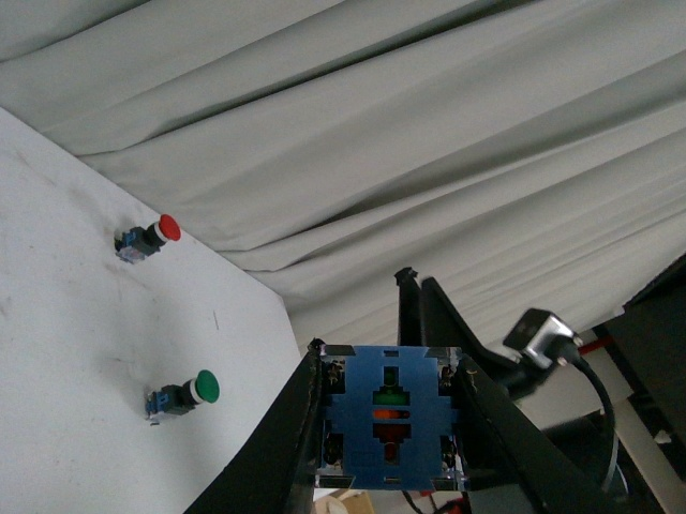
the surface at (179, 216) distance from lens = 694 mm
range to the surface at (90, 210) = 530 mm
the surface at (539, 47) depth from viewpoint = 590 mm
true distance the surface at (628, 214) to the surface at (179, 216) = 1168 mm
